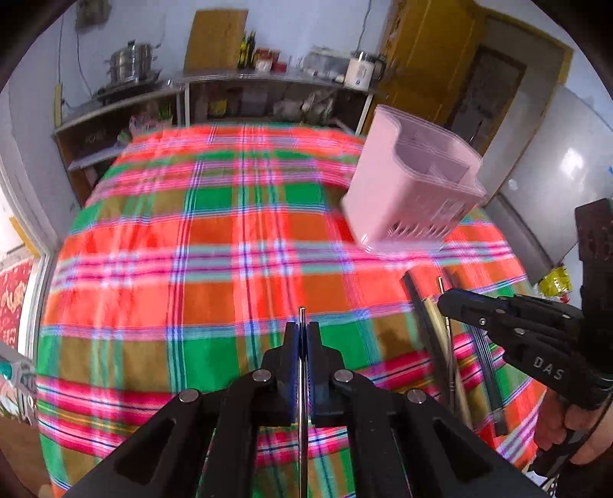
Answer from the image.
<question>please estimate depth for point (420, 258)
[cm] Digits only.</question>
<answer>28</answer>
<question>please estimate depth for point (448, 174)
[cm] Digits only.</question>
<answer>24</answer>
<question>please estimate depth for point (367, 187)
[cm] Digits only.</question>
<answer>25</answer>
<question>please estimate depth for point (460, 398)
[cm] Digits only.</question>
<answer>17</answer>
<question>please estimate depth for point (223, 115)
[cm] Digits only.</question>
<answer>117</answer>
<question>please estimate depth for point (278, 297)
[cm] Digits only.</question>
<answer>21</answer>
